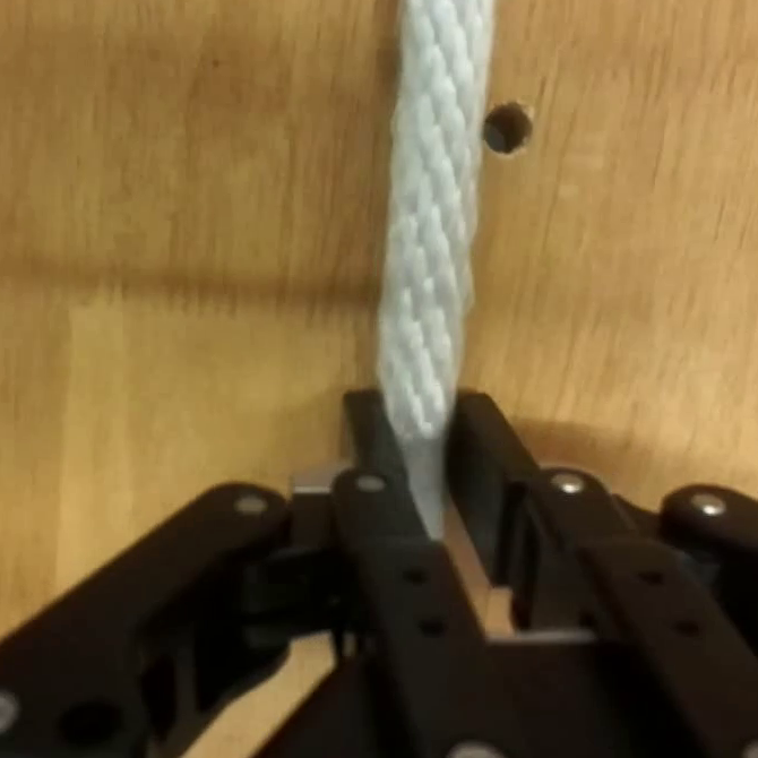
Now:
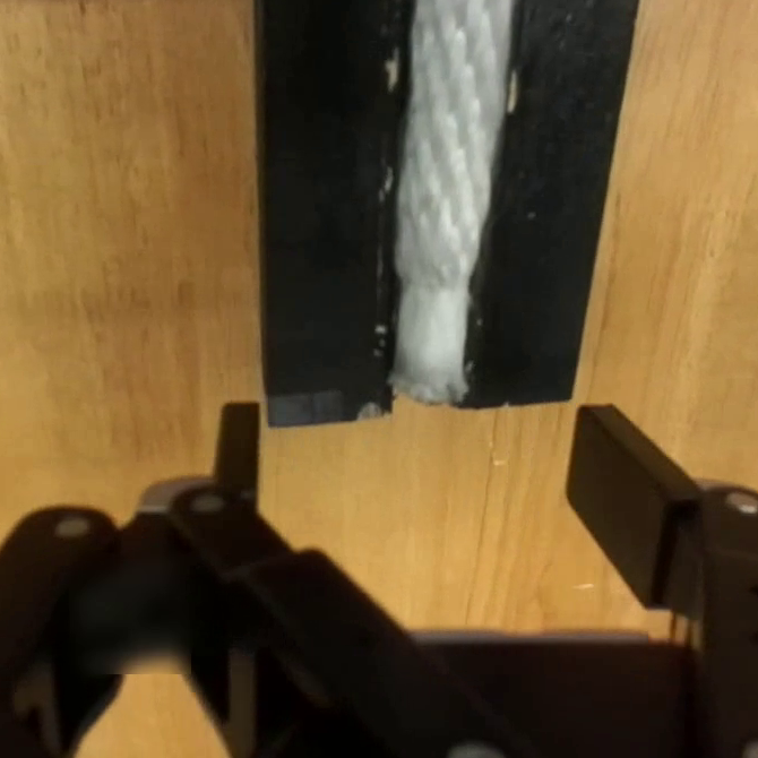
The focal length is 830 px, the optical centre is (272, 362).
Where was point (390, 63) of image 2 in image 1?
out of view
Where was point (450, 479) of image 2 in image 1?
out of view
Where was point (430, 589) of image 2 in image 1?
out of view
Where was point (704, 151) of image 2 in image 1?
out of view
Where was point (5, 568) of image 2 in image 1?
on the gripper
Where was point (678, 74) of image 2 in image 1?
out of view
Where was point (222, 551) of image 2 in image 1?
on the gripper
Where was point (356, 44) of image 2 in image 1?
out of view
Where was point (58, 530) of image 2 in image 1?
on the gripper
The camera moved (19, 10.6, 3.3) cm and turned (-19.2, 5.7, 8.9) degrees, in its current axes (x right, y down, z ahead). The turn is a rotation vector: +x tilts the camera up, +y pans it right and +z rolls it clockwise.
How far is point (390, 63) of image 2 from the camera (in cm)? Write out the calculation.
Match in image 1: out of view, so can't triangulate
Depth: about 14.6 cm
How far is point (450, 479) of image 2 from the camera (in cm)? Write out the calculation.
Match in image 1: out of view, so can't triangulate
Depth: about 26.3 cm
